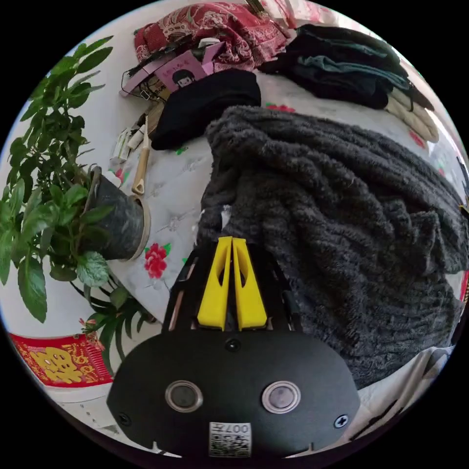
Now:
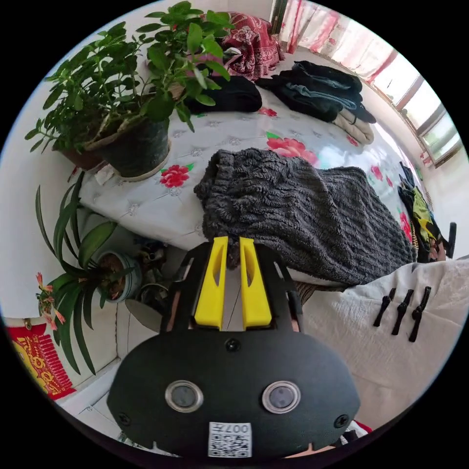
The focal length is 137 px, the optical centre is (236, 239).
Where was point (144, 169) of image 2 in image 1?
[125, 256]
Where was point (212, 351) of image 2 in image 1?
on the gripper
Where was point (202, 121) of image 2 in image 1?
[182, 161]
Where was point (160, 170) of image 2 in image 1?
[144, 248]
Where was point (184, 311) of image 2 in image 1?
on the gripper
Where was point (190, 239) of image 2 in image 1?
hidden
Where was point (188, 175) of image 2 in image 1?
[166, 262]
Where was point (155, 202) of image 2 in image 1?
[144, 290]
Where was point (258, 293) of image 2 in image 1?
moved
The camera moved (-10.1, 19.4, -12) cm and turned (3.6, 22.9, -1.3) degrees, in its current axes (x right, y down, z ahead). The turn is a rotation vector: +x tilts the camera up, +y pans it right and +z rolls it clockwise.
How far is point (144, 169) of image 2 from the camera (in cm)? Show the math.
Match in image 1: (125, 256)
Lens distortion: too large to triangulate
Depth ≈ 23.7 cm
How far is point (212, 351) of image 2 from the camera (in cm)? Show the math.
Match in image 1: it moves with the camera, so can't triangulate
Depth ≈ 4.3 cm
